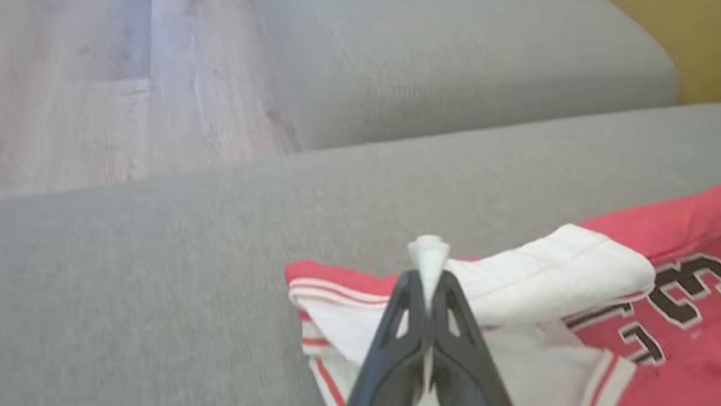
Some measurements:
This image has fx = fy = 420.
* **nearer item, the spot at 290,178 vs the spot at 38,318:** the spot at 38,318
* **depth at the spot at 718,38:** 591 millimeters
* **the spot at 139,345 camera depth:** 219 millimeters
* **which farther the spot at 96,228 vs the spot at 2,23:** the spot at 2,23
* **the spot at 68,381 distance to camera:** 207 millimeters
* **distance from the spot at 68,381 to the spot at 2,23:** 1331 millimeters
